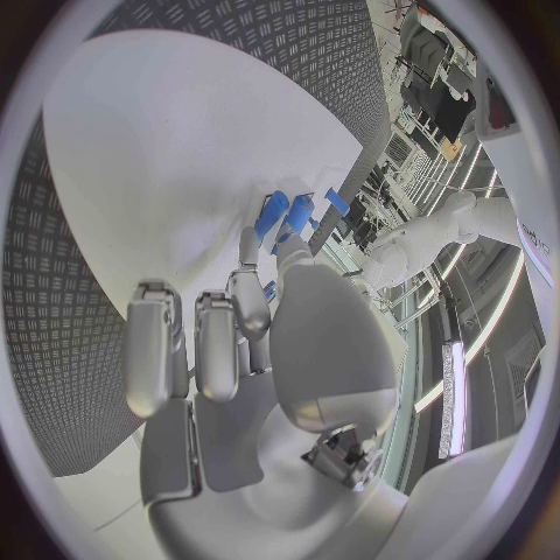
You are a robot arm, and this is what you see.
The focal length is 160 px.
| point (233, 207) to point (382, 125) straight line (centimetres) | 41.0 |
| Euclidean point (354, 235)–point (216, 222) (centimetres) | 195.0 |
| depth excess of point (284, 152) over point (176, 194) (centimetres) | 4.1 |
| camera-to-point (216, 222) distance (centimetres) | 10.4 |
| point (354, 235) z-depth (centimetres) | 173.5 |
